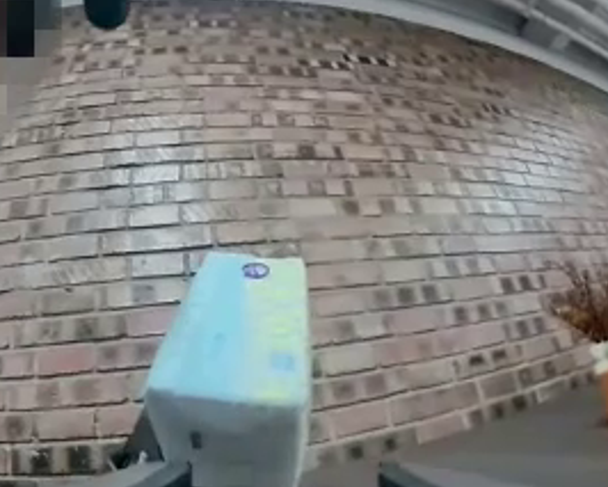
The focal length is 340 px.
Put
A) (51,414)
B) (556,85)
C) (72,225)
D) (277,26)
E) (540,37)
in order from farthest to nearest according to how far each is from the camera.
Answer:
(540,37) → (556,85) → (277,26) → (72,225) → (51,414)

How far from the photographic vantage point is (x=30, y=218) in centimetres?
62.4

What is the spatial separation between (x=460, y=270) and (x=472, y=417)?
13.57 inches

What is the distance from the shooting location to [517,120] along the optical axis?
129.5 cm

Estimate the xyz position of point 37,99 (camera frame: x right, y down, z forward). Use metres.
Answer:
(-0.733, -0.435, 0.800)

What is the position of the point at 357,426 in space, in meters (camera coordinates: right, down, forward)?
(0.104, 0.331, 0.573)

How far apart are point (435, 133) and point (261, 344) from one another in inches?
43.12

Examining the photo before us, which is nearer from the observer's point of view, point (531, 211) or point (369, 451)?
point (369, 451)

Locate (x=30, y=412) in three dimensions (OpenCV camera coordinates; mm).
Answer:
(-473, 279, 444)

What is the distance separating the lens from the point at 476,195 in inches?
38.19

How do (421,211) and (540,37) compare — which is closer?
(421,211)

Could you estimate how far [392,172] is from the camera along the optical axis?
92.1cm

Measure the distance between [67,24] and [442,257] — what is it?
1456 mm

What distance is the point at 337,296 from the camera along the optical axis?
2.285 ft

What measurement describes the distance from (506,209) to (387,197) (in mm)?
411

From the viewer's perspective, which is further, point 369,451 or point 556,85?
point 556,85

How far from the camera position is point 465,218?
90.9 cm

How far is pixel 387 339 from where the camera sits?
67.6 cm

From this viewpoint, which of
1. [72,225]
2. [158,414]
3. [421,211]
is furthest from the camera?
[421,211]

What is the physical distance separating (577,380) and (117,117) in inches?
54.56

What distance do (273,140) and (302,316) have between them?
0.779 meters

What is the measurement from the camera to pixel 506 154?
113.1 centimetres

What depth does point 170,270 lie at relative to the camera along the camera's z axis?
0.640 meters
